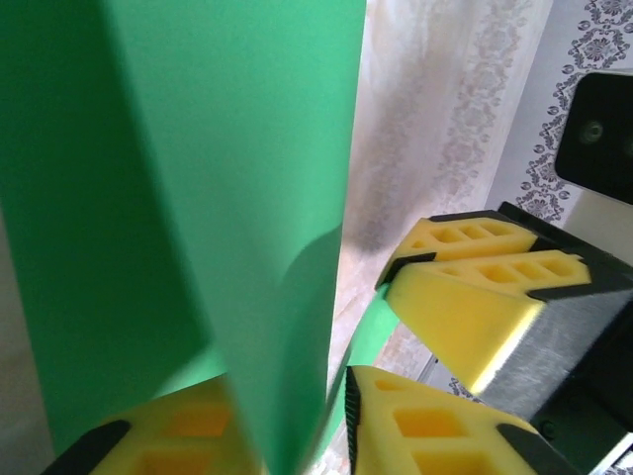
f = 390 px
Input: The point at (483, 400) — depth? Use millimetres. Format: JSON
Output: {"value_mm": 116}
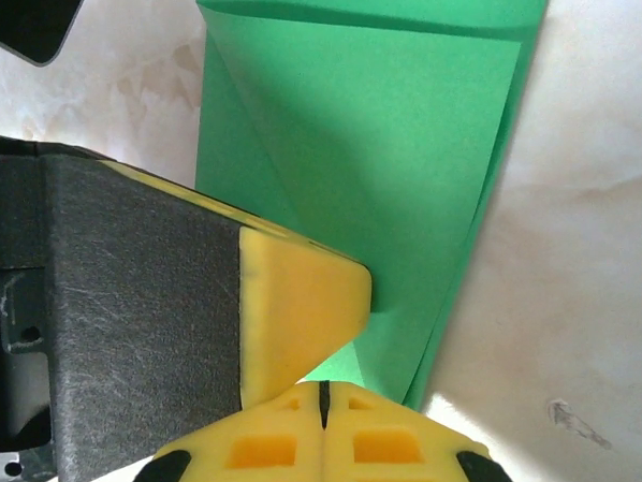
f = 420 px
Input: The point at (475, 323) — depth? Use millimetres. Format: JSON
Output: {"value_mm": 91}
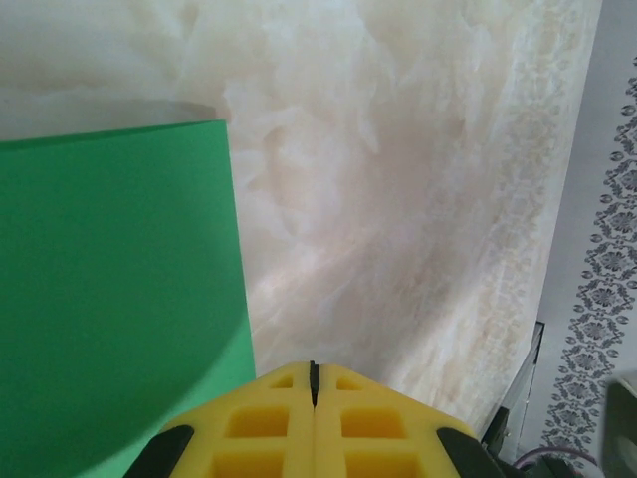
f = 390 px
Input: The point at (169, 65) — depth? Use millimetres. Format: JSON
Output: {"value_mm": 81}
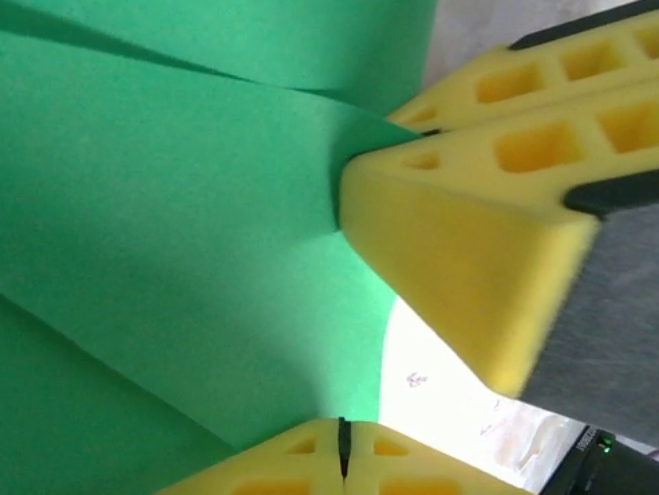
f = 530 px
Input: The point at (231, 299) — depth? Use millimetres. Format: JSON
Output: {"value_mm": 78}
